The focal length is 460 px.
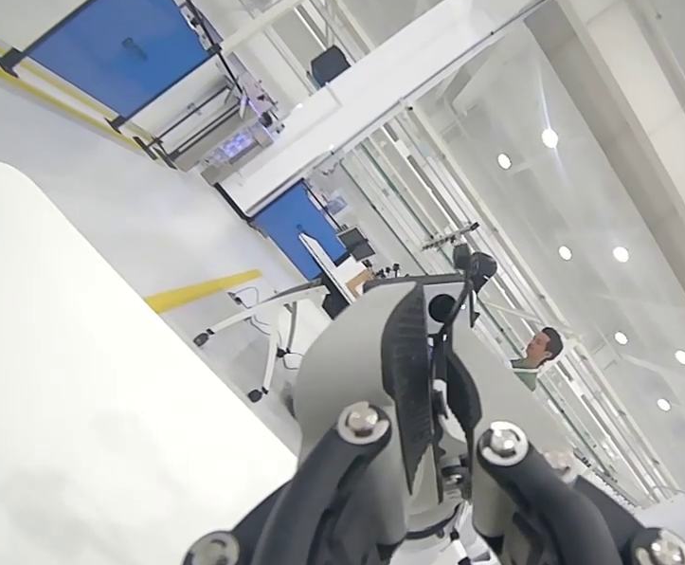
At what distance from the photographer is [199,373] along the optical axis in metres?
0.59

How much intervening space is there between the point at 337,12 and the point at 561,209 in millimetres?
3298

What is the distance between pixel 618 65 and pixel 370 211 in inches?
130.27

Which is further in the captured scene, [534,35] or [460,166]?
[460,166]

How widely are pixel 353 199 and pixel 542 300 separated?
279.4 centimetres

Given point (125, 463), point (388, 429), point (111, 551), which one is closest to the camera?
point (388, 429)

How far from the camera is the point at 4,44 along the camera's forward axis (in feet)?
9.34

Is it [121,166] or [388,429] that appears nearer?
[388,429]

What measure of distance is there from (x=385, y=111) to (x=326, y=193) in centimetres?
170.9

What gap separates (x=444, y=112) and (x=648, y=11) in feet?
9.17

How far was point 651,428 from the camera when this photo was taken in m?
5.19

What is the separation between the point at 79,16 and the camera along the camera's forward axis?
2970mm

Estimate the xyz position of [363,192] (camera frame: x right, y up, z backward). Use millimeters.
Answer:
(279, 1143, -5968)

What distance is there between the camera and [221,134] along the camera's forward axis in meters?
4.83

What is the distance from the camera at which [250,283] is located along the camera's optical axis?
388.0 cm

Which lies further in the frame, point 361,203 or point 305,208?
point 361,203

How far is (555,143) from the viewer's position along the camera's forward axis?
4.53m

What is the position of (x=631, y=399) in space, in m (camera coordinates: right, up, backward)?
(3.769, -1.527, -5.262)

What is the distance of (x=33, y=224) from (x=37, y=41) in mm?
3076

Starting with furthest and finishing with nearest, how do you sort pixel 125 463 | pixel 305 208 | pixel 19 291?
pixel 305 208 > pixel 19 291 > pixel 125 463

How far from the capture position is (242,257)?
4370 mm

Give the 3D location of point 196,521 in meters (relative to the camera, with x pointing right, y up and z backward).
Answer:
(-0.120, -0.195, -0.380)

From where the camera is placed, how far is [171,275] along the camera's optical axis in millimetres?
2798
